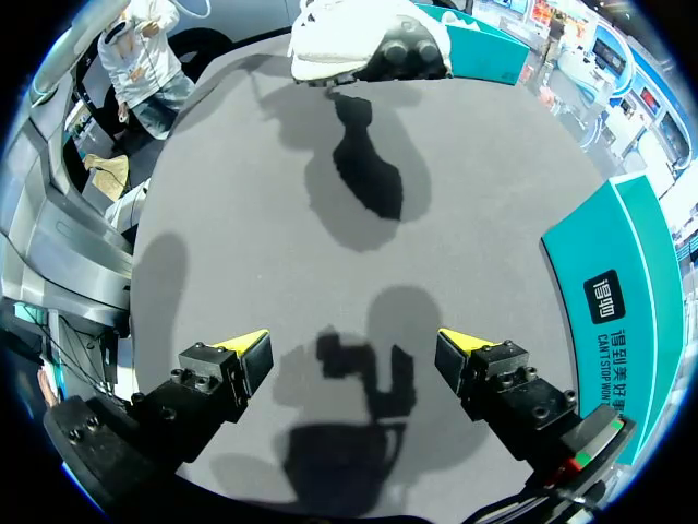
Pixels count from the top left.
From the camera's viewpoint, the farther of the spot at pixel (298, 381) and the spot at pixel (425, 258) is the spot at pixel (425, 258).
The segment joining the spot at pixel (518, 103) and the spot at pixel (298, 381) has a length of 67.7 centimeters.
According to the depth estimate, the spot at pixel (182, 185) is 29.9 centimeters from the camera.
